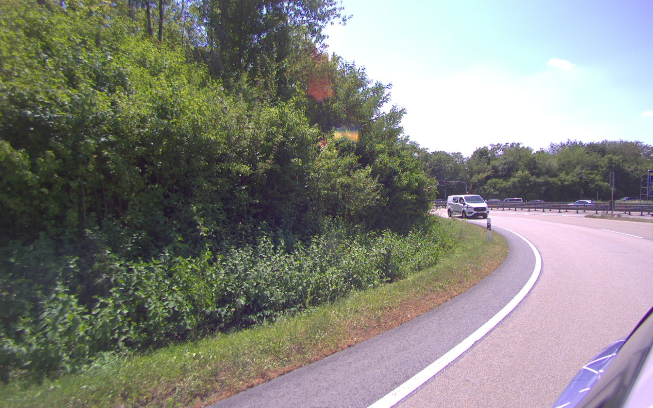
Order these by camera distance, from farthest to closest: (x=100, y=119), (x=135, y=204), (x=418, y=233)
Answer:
(x=418, y=233) → (x=135, y=204) → (x=100, y=119)

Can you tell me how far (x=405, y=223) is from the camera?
12180mm

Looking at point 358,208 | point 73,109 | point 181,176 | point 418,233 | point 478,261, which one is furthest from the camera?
point 418,233

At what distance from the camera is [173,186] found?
22.6 ft

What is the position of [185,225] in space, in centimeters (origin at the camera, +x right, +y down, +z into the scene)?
(-253, 46, 624)

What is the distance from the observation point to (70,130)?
484cm

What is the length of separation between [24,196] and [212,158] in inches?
121

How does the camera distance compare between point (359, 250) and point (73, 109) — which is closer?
point (73, 109)

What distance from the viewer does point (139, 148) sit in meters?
5.58

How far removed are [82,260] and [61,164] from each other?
1.77 m

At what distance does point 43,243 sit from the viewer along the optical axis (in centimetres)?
444

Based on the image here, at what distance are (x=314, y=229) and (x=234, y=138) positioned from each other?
112 inches

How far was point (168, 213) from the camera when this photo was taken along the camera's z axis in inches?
257

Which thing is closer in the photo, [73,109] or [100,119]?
[73,109]

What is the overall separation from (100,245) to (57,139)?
1785 millimetres

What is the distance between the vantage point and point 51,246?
492cm

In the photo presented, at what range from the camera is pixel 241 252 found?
20.5ft

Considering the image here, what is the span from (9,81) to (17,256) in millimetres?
2391

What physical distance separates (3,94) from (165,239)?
9.95 ft

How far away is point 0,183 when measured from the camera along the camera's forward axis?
182 inches

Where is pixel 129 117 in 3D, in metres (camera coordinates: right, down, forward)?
(-3.13, -1.29, 5.49)

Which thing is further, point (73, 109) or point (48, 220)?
point (48, 220)

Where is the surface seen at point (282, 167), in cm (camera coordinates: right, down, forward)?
(-91, -72, 775)
